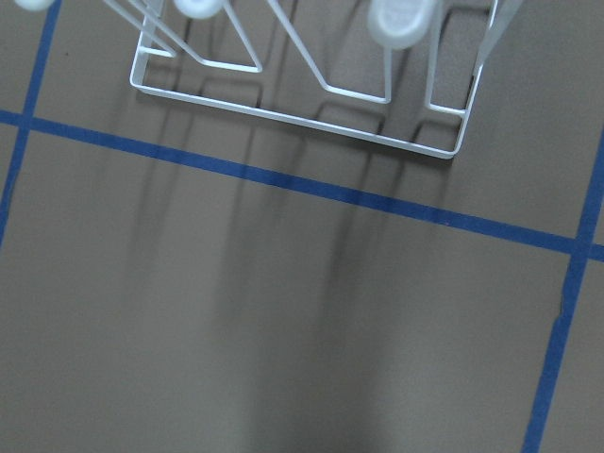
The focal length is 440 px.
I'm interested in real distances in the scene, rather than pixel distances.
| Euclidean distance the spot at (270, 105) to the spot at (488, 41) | 5.8 inches |
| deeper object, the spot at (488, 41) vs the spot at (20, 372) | the spot at (20, 372) |
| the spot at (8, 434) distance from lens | 12.9 inches |
